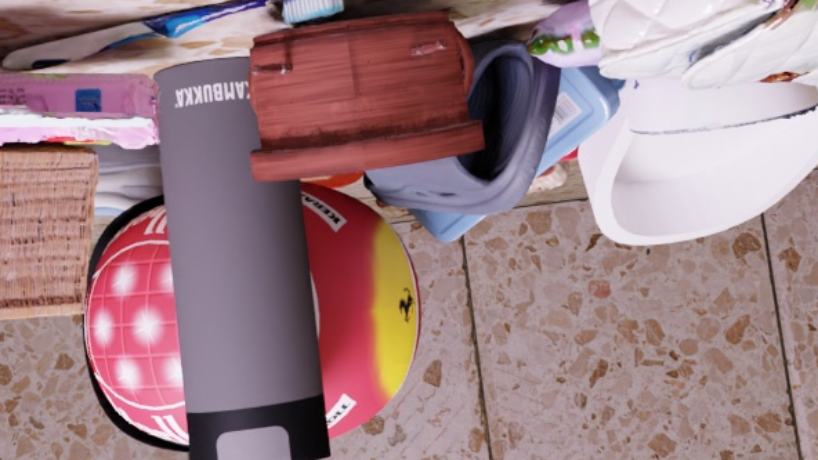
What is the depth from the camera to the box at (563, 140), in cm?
88.1
